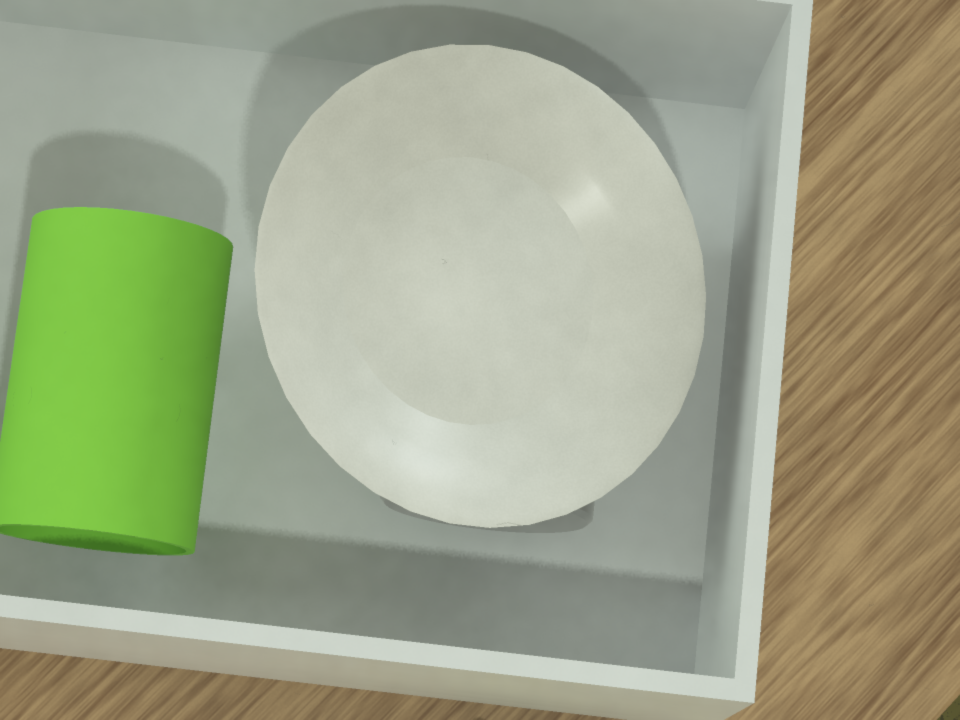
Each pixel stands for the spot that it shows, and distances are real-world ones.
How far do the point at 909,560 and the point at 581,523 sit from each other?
0.143 m

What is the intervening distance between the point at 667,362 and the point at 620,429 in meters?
0.031

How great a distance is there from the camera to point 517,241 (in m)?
0.867

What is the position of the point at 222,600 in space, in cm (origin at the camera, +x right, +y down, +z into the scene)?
(-10.0, 9.3, 93.2)

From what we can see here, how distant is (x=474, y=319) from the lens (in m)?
0.857

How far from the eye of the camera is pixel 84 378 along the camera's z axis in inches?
32.97

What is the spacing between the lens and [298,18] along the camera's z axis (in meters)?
0.941

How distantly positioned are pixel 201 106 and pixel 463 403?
20.3 centimetres

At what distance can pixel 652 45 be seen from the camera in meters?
0.927

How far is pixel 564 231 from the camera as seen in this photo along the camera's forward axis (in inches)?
34.42

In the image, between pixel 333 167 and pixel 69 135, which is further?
pixel 69 135

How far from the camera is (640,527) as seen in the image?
94.5 cm

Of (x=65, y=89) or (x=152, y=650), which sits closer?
(x=152, y=650)

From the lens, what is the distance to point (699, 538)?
945 millimetres

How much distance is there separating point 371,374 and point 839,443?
21.9cm

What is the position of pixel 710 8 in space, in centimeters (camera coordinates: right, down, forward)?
(8.5, -12.9, 88.4)

